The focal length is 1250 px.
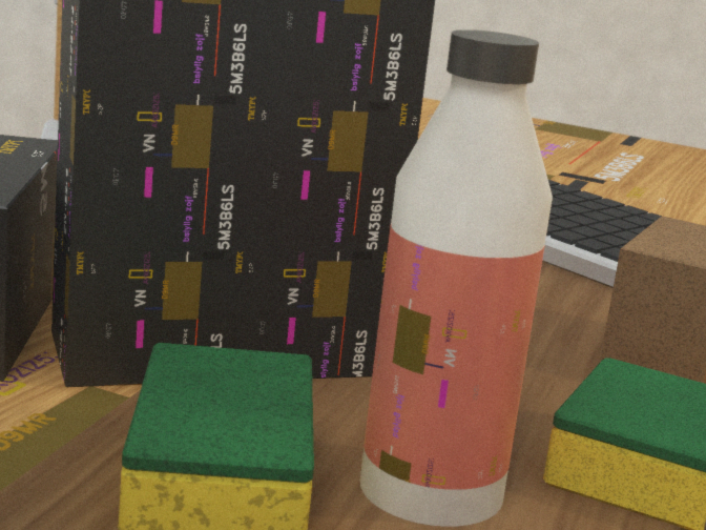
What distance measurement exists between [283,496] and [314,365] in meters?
0.159

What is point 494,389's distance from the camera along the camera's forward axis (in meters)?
0.438

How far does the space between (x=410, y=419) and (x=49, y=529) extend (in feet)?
0.424

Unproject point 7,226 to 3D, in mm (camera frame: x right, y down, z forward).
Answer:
(-140, -16, 507)

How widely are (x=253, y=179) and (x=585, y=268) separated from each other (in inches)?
11.40

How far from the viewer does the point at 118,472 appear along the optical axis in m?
0.463

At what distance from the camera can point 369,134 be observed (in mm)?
532

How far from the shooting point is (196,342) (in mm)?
539

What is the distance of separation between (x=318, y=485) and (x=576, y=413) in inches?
4.06

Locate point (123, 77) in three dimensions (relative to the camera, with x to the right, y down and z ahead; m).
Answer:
(-0.090, -0.074, 0.491)

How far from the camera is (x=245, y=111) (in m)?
0.512

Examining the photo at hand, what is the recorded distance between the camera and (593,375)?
0.521 m

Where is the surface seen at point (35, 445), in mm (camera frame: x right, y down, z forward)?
(-122, 69, 477)

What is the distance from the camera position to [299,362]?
19.04 inches

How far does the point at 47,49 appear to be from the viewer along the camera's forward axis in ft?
8.844

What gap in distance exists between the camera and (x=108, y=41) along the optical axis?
0.485 m
